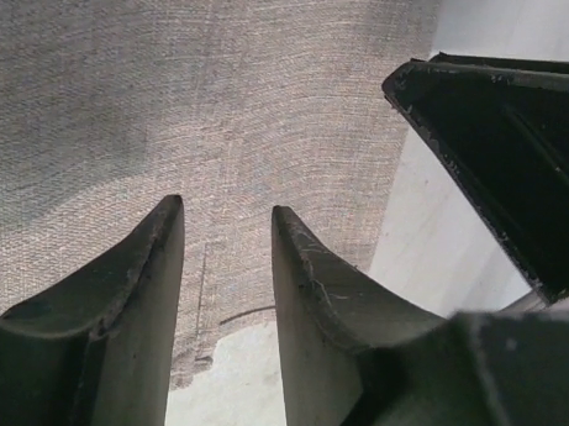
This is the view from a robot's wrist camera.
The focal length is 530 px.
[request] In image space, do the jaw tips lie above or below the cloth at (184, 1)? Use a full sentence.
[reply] In the picture, the jaw tips are below the cloth at (184, 1).
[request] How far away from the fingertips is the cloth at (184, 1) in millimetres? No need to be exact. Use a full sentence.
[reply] From the fingertips, the distance to the cloth comes to 60 mm.
